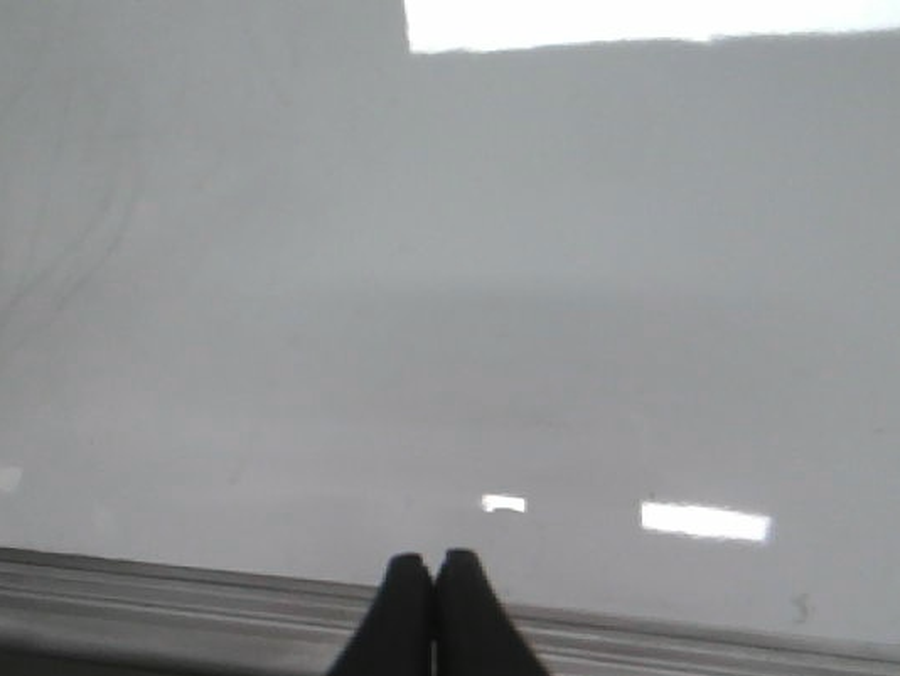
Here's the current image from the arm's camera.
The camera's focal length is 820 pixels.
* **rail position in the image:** (646, 651)
